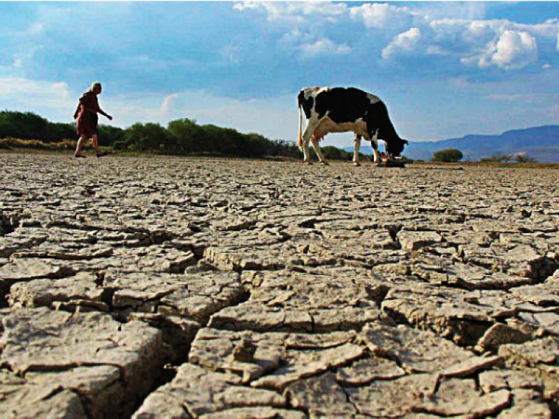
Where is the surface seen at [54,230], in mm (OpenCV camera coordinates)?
(-1208, 111, 2545)

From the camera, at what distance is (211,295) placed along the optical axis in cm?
164

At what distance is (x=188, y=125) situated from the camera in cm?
1911

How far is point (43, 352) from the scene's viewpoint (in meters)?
1.18

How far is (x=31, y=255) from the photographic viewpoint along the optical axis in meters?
2.04

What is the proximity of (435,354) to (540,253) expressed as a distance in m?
1.33

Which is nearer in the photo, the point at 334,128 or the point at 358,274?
the point at 358,274

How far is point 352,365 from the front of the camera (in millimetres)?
1198

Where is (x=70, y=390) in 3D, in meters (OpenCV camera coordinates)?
(-0.45, 0.39, 1.02)

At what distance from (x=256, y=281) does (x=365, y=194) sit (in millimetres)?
2957

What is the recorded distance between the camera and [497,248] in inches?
94.1

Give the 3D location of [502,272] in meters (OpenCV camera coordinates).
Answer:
(0.95, 0.27, 2.01)

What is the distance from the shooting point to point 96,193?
13.5ft

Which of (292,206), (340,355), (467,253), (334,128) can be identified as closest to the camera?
(340,355)

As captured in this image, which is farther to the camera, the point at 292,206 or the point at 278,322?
the point at 292,206

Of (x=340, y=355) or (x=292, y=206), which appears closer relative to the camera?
(x=340, y=355)

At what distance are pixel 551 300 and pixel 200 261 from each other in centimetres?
138

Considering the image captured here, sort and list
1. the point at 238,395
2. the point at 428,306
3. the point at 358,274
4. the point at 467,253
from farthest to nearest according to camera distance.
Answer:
the point at 467,253
the point at 358,274
the point at 428,306
the point at 238,395

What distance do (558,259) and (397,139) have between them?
30.2ft

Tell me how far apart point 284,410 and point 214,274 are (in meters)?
0.93

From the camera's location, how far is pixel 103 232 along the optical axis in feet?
8.23

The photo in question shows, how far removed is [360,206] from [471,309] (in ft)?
7.34

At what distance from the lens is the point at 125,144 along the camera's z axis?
19.1m
